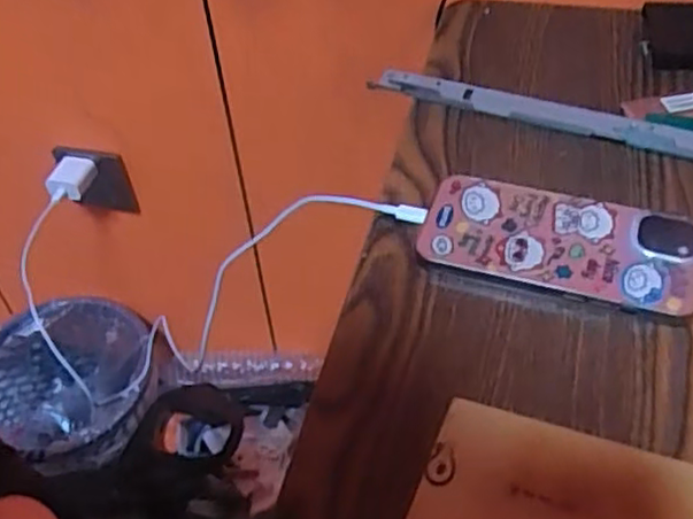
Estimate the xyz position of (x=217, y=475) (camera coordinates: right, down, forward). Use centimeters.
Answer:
(-15.4, 25.8, 91.6)

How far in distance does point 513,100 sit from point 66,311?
2.654 feet

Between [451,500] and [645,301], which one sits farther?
[645,301]

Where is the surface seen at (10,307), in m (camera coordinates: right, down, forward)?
(-0.550, 0.078, 1.241)

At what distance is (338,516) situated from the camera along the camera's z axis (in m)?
0.330

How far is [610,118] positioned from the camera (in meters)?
0.481

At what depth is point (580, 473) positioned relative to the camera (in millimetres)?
207

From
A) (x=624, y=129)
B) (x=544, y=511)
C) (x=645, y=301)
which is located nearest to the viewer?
(x=544, y=511)

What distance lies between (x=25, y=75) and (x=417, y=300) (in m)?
0.760

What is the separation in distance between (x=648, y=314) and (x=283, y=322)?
691 millimetres

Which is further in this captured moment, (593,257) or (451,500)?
(593,257)

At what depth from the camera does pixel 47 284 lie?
1.154m

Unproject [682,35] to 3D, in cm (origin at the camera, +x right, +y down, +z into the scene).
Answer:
(23.6, -15.8, 53.7)

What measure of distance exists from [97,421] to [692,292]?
76.9 cm

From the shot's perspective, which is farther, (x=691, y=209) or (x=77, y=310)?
(x=77, y=310)

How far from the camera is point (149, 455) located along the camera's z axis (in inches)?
36.49

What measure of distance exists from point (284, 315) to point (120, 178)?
280 millimetres

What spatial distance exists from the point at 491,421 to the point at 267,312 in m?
0.815

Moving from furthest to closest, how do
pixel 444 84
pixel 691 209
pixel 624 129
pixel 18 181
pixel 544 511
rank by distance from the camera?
pixel 18 181
pixel 444 84
pixel 624 129
pixel 691 209
pixel 544 511

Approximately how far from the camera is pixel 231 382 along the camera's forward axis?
1.032 meters

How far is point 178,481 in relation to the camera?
3.026 feet

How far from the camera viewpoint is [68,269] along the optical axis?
115.3 cm

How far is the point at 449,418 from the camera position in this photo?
23.6cm
